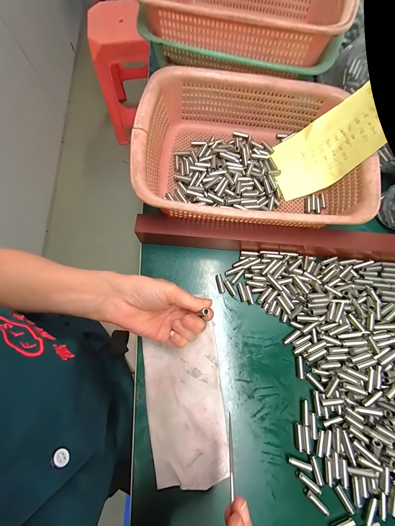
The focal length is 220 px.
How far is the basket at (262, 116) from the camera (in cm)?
30.2
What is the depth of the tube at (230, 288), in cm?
28.9
